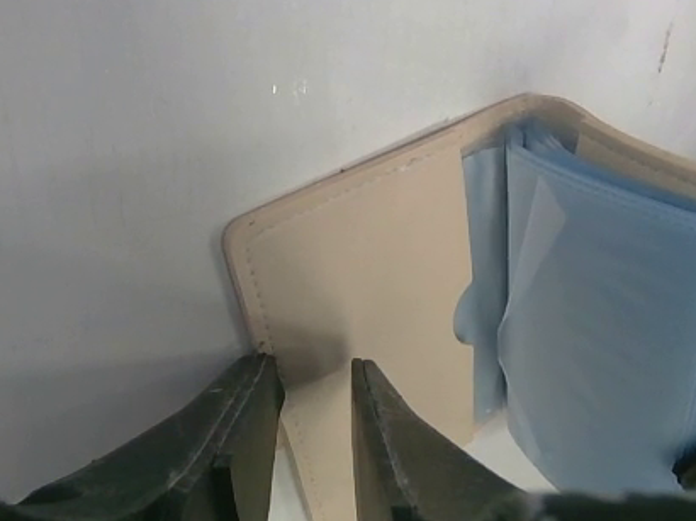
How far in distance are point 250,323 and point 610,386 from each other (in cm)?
8.4

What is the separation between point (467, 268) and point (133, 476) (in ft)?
0.365

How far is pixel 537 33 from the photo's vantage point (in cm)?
15.6

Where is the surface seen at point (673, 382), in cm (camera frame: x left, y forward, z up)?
(-6.8, 13.8, -2.6)

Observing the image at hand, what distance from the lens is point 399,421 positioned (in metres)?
0.099

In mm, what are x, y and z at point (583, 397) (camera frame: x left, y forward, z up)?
(-57, 162, -34)

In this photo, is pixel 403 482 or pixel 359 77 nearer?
pixel 403 482

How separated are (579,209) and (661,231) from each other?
0.76 inches

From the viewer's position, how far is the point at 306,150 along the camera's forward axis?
5.33 inches

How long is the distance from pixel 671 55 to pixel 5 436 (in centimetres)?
19.2

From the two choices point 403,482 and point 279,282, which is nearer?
point 403,482

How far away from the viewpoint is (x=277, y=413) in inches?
5.91

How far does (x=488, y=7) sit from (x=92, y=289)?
0.101 meters

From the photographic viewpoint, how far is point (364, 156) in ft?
0.472

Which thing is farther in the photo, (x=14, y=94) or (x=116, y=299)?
(x=116, y=299)

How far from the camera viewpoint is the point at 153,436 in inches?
3.65

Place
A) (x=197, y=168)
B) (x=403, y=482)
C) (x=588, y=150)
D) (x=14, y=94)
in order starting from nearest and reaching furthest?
(x=403, y=482) < (x=14, y=94) < (x=197, y=168) < (x=588, y=150)

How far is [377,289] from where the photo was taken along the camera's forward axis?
15.6 cm

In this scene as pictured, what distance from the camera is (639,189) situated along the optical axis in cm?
13.6

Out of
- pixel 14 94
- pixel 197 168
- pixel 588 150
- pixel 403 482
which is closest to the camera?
pixel 403 482

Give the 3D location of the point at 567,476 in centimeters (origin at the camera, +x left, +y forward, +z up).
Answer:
(-5.8, 17.5, -5.8)

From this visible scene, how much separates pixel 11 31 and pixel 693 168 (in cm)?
12.1

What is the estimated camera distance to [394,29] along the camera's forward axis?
0.135m
